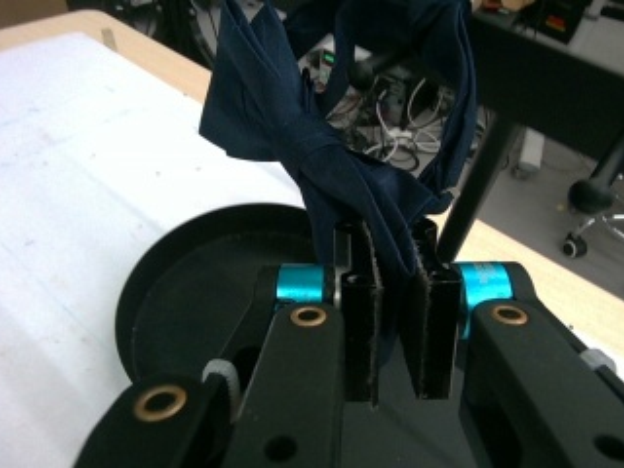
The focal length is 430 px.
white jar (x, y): not in view
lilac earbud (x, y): not in frame
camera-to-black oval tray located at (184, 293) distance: 27.7 cm
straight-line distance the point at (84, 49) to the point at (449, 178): 50.9 cm
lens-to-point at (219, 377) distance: 6.1 cm
